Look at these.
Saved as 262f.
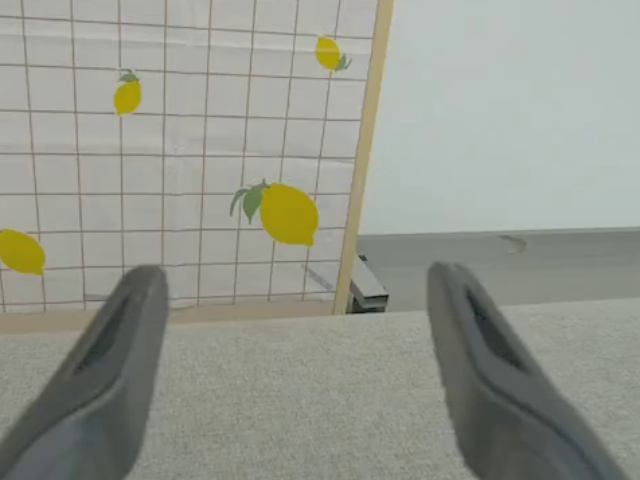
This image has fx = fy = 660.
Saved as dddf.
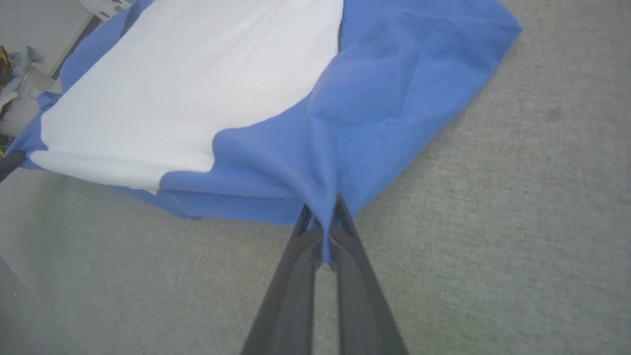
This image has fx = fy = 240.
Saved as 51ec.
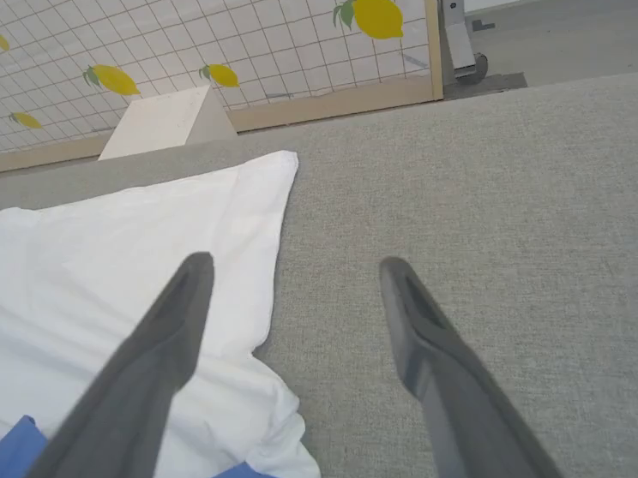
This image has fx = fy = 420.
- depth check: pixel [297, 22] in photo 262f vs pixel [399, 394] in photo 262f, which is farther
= pixel [297, 22] in photo 262f
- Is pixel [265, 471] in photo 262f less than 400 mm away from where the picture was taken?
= yes
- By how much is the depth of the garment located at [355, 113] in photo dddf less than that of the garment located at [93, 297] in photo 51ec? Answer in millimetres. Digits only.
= 153
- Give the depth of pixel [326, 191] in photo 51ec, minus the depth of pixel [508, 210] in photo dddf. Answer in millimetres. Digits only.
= 196
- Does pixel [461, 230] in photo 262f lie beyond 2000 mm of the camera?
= no
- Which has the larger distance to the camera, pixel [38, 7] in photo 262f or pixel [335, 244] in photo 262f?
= pixel [335, 244] in photo 262f
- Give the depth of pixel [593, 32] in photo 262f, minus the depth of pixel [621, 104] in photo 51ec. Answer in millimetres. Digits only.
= 790
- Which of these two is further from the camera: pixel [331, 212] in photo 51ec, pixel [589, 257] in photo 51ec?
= pixel [331, 212] in photo 51ec
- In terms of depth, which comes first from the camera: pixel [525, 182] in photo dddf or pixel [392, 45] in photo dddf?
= pixel [525, 182] in photo dddf
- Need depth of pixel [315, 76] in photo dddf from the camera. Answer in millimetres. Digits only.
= 193
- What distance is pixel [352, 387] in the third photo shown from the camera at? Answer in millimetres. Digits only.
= 222
